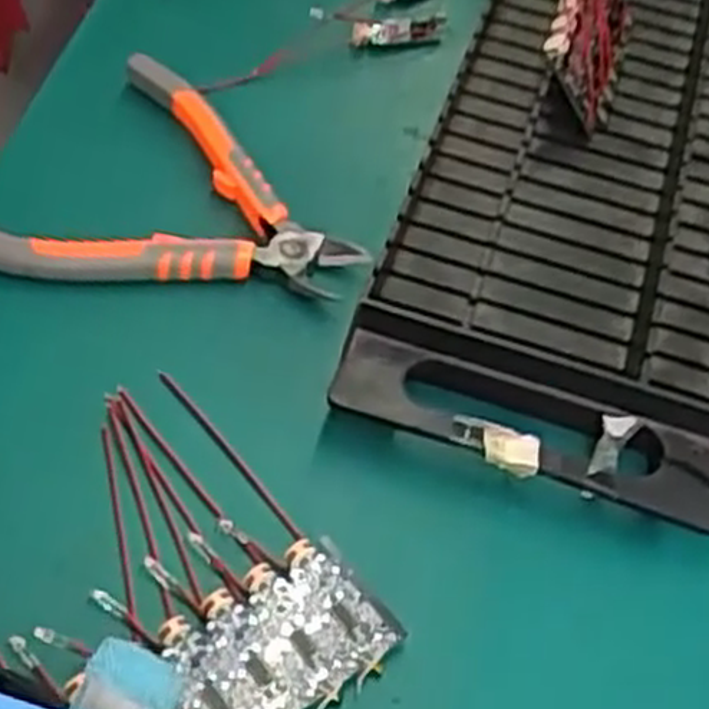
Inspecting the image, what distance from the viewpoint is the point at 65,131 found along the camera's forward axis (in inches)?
16.77

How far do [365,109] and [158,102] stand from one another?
95mm

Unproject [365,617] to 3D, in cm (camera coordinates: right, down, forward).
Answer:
(0.3, 7.9, 33.1)

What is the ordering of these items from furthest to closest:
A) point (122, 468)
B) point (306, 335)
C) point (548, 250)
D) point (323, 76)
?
point (323, 76) → point (548, 250) → point (306, 335) → point (122, 468)

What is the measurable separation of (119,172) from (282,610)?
0.664ft

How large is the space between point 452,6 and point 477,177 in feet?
0.421

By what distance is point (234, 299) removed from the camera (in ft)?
1.384

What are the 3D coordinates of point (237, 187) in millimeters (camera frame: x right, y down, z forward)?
(-47, -67, 447)

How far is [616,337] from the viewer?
0.423 m

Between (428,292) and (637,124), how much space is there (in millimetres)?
143

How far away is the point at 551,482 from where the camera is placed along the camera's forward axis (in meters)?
0.368

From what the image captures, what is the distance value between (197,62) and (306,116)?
0.191 feet

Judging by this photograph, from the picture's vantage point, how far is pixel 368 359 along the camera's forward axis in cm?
39.1

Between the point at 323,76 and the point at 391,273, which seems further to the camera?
the point at 323,76

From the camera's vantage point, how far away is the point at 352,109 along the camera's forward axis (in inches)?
20.40

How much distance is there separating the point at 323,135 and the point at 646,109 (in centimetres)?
14.4

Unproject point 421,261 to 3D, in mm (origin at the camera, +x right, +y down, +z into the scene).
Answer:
(26, -36, 443)

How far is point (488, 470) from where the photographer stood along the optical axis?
0.371 metres

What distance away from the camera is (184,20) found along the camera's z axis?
530 mm

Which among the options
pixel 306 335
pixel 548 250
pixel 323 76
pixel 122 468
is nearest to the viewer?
pixel 122 468

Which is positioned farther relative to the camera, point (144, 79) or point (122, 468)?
point (144, 79)

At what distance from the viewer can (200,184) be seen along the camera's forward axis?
463mm

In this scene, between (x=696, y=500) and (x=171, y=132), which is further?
(x=171, y=132)
